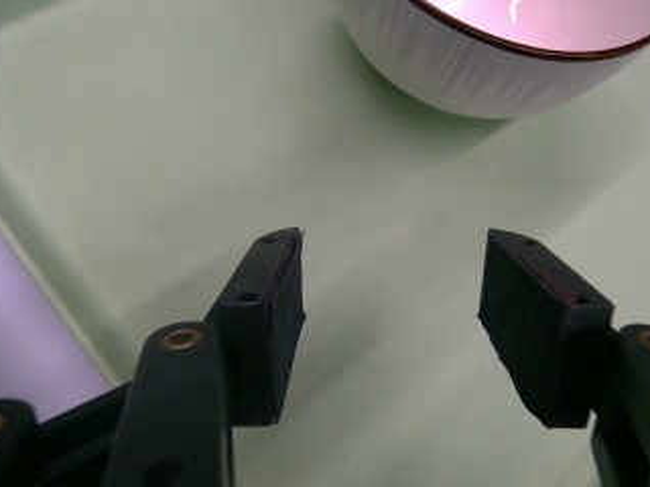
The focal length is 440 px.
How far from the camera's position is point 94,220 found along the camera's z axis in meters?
0.148

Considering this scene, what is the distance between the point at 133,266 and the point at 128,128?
0.051 meters

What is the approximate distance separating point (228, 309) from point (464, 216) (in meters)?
0.115

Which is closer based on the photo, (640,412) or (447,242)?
(640,412)

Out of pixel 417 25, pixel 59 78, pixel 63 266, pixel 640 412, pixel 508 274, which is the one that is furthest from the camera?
pixel 59 78

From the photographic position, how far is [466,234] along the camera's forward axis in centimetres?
16.2

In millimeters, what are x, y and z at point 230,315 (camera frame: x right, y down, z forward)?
(-16, 12, 75)

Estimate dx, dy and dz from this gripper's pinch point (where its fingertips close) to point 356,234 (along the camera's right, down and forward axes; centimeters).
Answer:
(-0.5, -1.1, 4.4)

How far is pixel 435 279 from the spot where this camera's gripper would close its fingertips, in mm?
49

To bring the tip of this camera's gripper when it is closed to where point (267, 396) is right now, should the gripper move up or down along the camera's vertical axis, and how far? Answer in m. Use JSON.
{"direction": "down", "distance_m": 0.019}

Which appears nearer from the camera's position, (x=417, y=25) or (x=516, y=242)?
(x=516, y=242)

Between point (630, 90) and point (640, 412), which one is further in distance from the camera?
point (630, 90)

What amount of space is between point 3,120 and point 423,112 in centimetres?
15.1

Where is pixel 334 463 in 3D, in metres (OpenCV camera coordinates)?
(0.003, 0.067, 0.134)

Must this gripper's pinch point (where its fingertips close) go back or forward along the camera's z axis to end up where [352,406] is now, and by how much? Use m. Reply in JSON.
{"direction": "forward", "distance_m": 0.027}

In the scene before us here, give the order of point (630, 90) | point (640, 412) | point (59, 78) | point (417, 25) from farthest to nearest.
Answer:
1. point (630, 90)
2. point (59, 78)
3. point (417, 25)
4. point (640, 412)

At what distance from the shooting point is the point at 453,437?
139 millimetres

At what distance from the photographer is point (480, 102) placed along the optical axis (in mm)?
132

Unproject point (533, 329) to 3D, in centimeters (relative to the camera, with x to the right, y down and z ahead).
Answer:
(3.9, 1.6, 7.9)

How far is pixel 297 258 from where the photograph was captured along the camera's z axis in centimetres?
9.9

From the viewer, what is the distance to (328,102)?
172mm

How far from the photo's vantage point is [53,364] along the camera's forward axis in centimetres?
13.5

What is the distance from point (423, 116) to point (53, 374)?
15.5 cm

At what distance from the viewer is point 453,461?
137mm

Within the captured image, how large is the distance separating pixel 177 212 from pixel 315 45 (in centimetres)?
8.8

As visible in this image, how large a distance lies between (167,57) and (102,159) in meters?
0.047

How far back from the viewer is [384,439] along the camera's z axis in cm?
13.7
